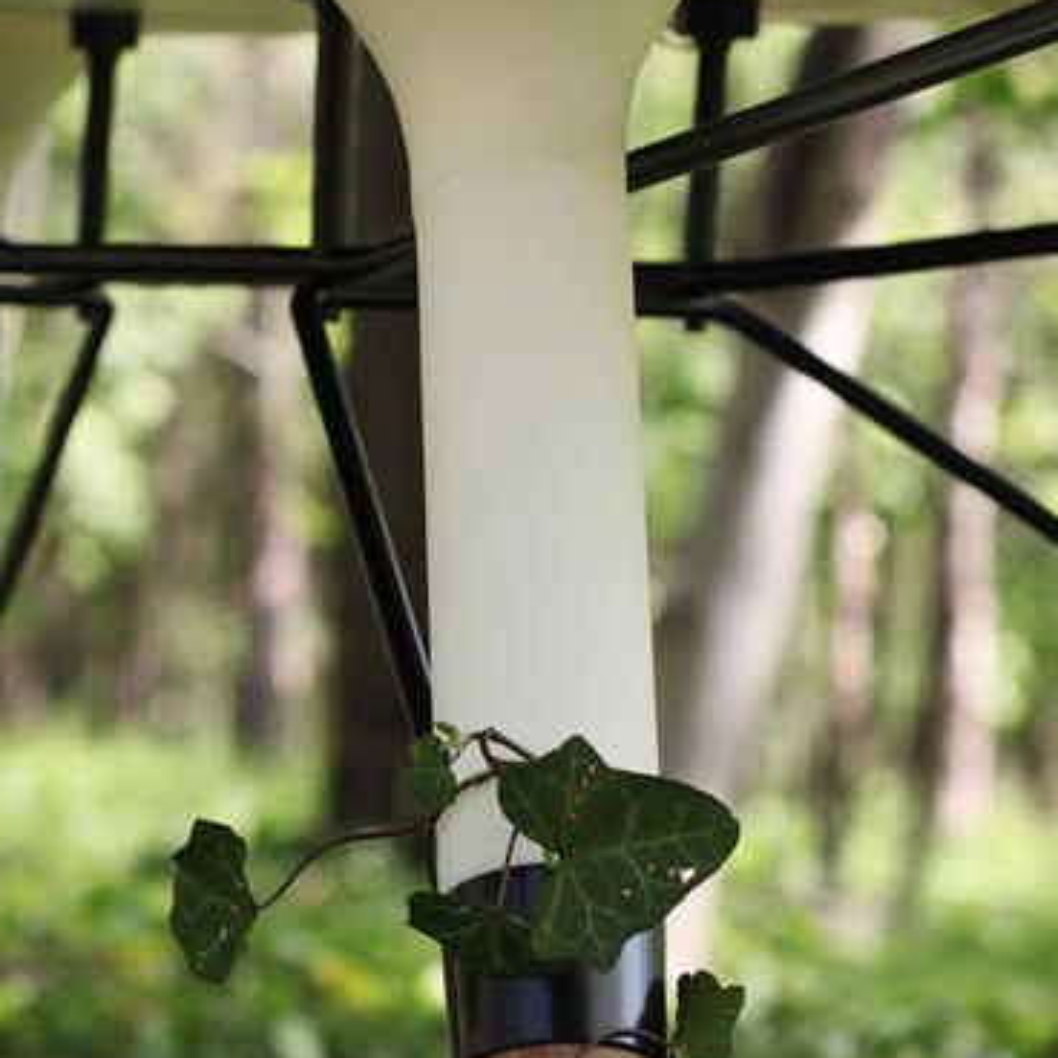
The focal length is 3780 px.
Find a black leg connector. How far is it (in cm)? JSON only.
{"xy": [553, 990], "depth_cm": 69.8}
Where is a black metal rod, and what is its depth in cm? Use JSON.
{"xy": [990, 33], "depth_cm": 71.9}
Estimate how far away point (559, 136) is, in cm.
70.8
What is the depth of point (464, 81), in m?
0.708
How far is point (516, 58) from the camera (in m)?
0.707
